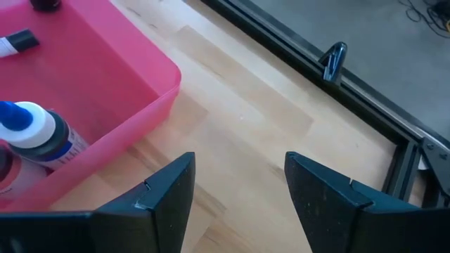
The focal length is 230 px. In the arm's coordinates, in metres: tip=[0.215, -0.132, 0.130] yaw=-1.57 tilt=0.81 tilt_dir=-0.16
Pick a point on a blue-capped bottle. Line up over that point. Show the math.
Blue-capped bottle: at (41, 138)
Where the gripper would land: (211, 201)
Error right in the picture ~ -0.120 m
Error up in the picture ~ 0.024 m
Picture right, in the arm's axes = (cos(yaw), sin(yaw)) = (cos(-1.57), sin(-1.57)) = (0.001, -1.000)
Picture up, in the arm's axes = (-sin(yaw), cos(yaw)) = (1.000, 0.001)
Move = error right * picture right + error up * picture up = -0.120 * (0.001, -1.000) + 0.024 * (1.000, 0.001) = (0.024, 0.120) m
New position = tip + move = (0.215, -0.132) + (0.024, 0.120) = (0.239, -0.012) m
Distance to move = sqrt(0.024**2 + 0.120**2) = 0.122 m
Already lined up (within 0.02 m)? 0.122 >= 0.02, so no
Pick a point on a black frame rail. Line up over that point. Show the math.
Black frame rail: at (322, 70)
Where the gripper would land: (211, 201)
Error right in the picture ~ 0.154 m
Error up in the picture ~ 0.181 m
Picture right, in the arm's axes = (cos(yaw), sin(yaw)) = (cos(-1.57), sin(-1.57)) = (0.001, -1.000)
Picture up, in the arm's axes = (-sin(yaw), cos(yaw)) = (1.000, 0.001)
Move = error right * picture right + error up * picture up = 0.154 * (0.001, -1.000) + 0.181 * (1.000, 0.001) = (0.181, -0.154) m
New position = tip + move = (0.215, -0.132) + (0.181, -0.154) = (0.396, -0.286) m
Distance to move = sqrt(0.181**2 + (-0.154)**2) = 0.238 m
Already lined up (within 0.02 m)? 0.238 >= 0.02, so no
